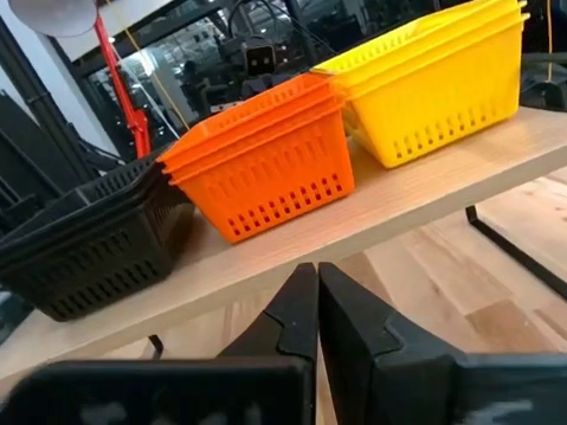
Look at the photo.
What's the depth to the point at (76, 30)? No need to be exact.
approximately 69 centimetres

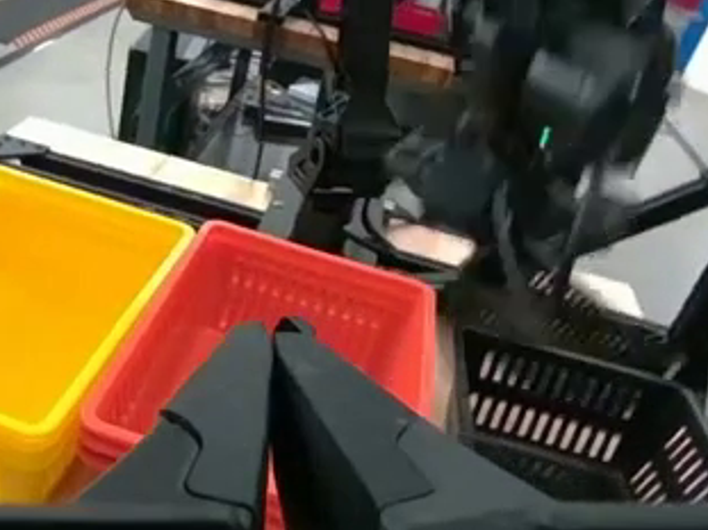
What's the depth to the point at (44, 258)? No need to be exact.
approximately 35 centimetres

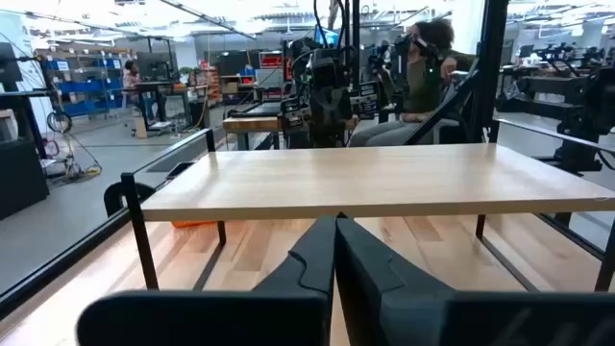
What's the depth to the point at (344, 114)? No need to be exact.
approximately 63 centimetres

